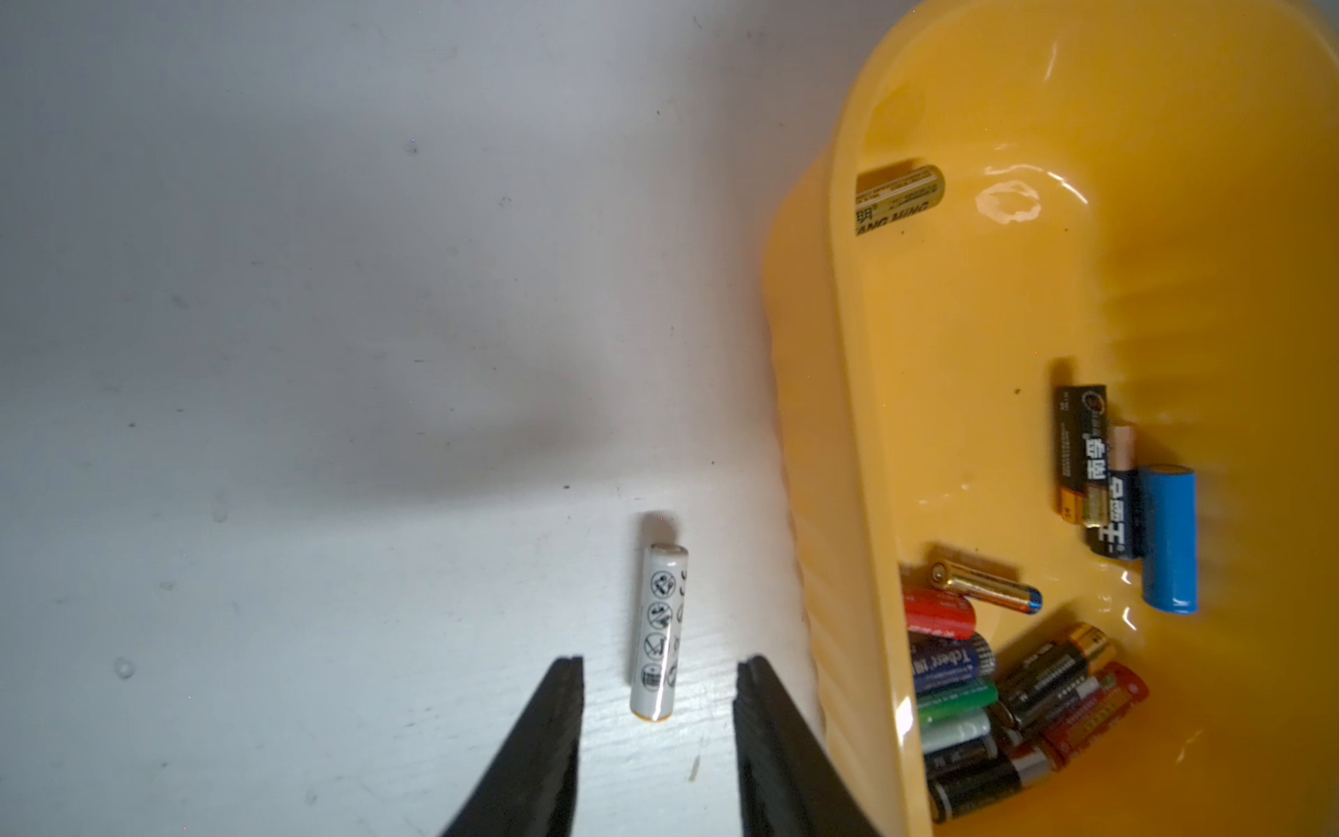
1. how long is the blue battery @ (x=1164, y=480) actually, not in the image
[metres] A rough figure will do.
I'd put the blue battery @ (x=1164, y=480) at 0.05 metres.
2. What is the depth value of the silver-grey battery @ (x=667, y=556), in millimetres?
The camera is 145 millimetres from the silver-grey battery @ (x=667, y=556).
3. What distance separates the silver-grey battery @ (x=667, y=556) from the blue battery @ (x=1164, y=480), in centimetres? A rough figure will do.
My estimate is 18 centimetres.
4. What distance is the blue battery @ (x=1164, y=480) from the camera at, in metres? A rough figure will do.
Its depth is about 0.16 metres.
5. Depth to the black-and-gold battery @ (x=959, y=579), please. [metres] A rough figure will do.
0.17 metres.
